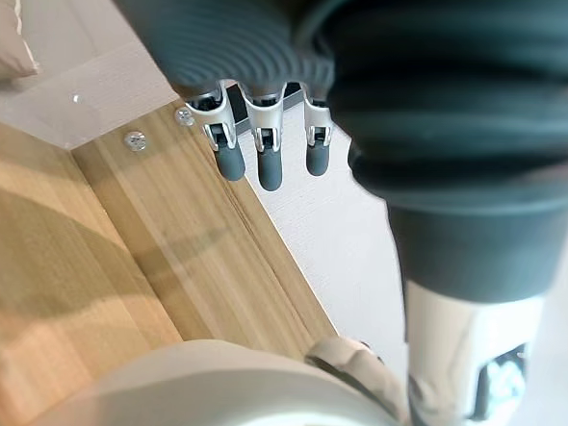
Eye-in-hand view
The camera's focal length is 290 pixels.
Prompt: Work out which of the spot at pixel (x=229, y=222) and the spot at pixel (x=503, y=147) is closer to the camera.
Response: the spot at pixel (x=503, y=147)

Prompt: Camera-to-spot at pixel (x=403, y=388) range, in centimeters? No need to be exact.
Response: 6 centimeters

Prompt: Camera distance of the spot at pixel (x=165, y=293), in centimeters? No need to be exact.
Response: 13 centimeters

Prompt: Range to the spot at pixel (x=238, y=292), in centimeters? No need to be exact.
Response: 14 centimeters

